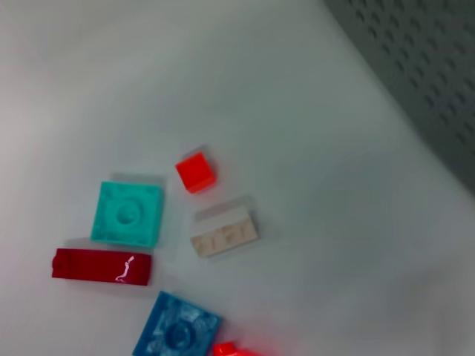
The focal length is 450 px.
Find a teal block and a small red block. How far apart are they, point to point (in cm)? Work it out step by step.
Teal block: at (128, 213), depth ~ 22.9 cm
Small red block: at (197, 170), depth ~ 22.9 cm
Difference across the image ~ 4.1 cm
Depth difference = 22.9 - 22.9 = 0.0 cm
Distance = sqrt(difference across the image**2 + depth difference**2) = sqrt(4.1**2 + 0.0**2) = 4.1 cm
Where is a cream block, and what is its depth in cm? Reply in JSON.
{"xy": [224, 232], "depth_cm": 22.7}
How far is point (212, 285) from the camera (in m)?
0.223
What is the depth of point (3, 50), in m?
0.280
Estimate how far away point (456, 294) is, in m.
0.206
